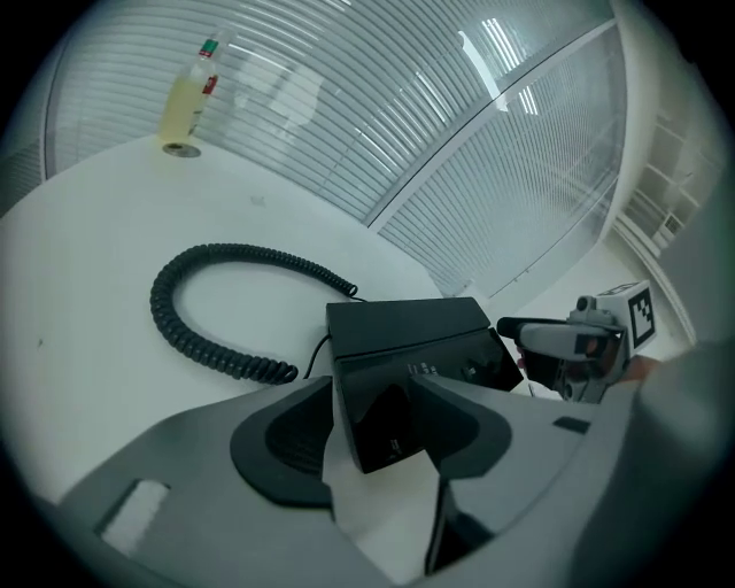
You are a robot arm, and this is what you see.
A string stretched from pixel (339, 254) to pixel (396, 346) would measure 189 millimetres.
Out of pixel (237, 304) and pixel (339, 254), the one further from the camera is pixel (339, 254).
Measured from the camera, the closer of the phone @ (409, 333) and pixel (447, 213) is the phone @ (409, 333).
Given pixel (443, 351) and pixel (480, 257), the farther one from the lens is pixel (480, 257).
